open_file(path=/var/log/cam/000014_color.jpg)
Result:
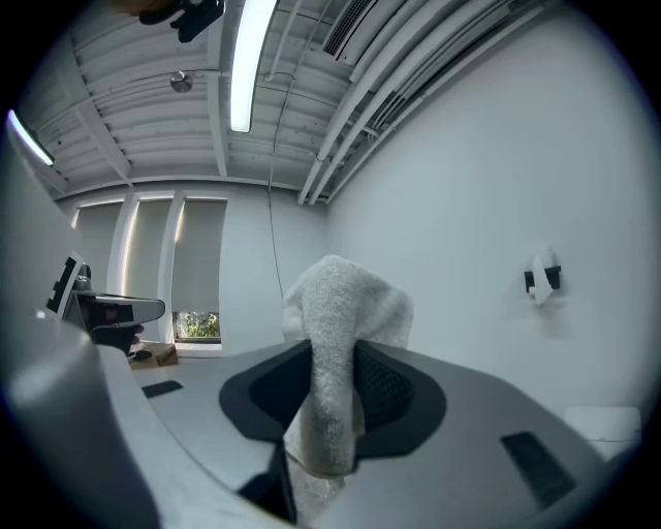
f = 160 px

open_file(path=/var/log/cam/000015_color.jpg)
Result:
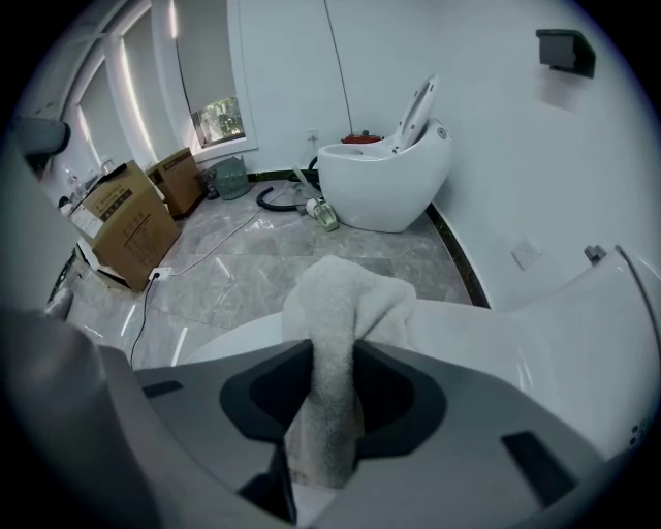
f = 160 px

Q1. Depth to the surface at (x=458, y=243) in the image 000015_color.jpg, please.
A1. Approx. 0.7 meters.

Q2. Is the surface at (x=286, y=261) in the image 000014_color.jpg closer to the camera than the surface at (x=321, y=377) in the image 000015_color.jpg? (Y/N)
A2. N.

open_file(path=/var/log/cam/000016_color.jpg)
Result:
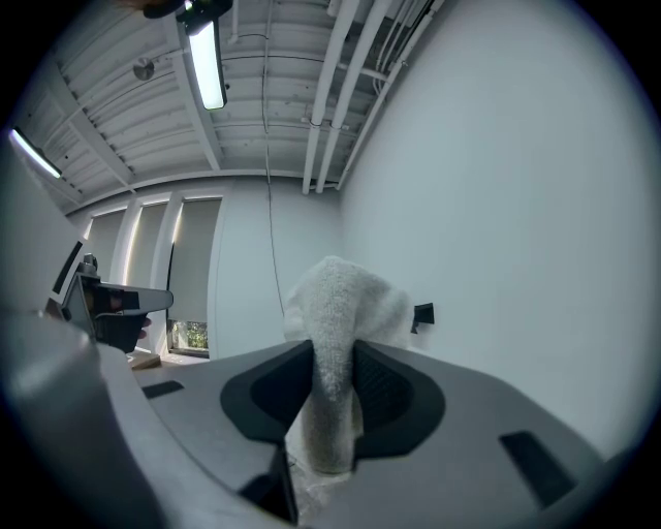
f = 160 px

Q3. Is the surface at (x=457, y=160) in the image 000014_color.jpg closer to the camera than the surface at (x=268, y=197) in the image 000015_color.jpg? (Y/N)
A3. Y.

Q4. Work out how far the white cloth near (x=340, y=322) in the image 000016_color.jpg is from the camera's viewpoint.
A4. Approx. 0.1 meters.

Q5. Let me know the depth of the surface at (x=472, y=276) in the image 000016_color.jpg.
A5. Approx. 0.5 meters.

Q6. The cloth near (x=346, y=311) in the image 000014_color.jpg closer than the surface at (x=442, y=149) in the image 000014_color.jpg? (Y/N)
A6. Y.

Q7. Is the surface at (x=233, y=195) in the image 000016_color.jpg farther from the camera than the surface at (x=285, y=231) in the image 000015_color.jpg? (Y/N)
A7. Y.

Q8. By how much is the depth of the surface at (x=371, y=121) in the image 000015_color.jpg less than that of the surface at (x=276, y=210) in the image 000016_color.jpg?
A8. 0.8 meters.

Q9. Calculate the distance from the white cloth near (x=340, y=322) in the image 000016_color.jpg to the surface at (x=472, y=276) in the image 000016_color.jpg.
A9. Approx. 0.6 meters.

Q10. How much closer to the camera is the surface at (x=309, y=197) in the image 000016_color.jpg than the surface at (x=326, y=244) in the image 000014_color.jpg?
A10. 0.5 meters.

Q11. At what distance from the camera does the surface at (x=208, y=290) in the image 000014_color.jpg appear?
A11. Approx. 1.7 meters.

